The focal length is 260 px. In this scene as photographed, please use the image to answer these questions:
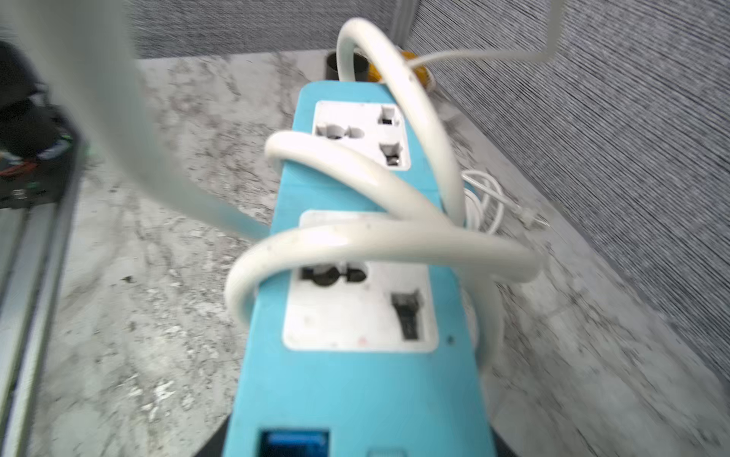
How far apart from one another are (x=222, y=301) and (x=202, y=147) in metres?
0.27

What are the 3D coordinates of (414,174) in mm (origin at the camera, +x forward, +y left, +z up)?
(84, -19, 15)

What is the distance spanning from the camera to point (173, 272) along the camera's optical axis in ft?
1.03

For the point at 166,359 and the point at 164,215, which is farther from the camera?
the point at 164,215

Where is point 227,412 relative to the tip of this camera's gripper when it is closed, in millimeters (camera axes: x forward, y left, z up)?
(150, 129, -119)

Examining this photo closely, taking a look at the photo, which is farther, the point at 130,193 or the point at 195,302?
the point at 130,193

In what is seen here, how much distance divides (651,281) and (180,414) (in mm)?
553

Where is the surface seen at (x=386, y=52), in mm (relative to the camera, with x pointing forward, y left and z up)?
(83, -10, 51)

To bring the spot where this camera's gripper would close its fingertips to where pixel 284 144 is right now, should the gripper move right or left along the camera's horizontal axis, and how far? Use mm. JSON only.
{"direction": "left", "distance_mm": 26}

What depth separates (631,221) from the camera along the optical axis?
14.62 inches

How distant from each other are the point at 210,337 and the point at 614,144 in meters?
0.60

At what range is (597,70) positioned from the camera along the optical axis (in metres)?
0.38

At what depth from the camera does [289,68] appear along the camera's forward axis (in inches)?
24.91

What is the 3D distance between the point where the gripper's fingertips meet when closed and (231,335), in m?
0.25

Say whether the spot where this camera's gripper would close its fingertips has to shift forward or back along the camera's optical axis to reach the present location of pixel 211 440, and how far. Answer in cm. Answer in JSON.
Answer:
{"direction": "back", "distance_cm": 4.0}

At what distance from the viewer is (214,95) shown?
529mm

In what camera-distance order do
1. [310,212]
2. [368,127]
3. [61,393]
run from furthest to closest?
[61,393] → [368,127] → [310,212]

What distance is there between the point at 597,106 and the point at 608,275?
0.803 ft

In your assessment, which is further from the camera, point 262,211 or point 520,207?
point 520,207

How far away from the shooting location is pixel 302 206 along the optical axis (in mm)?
76

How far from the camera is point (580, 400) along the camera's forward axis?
0.979 feet

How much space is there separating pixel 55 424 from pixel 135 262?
150 millimetres

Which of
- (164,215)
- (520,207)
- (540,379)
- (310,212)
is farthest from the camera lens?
(520,207)

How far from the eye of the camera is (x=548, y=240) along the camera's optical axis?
42.4 centimetres

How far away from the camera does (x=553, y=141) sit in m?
0.45

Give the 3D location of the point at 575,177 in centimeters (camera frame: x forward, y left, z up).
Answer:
(42.8, -37.0, 6.9)

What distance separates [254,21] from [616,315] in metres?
0.91
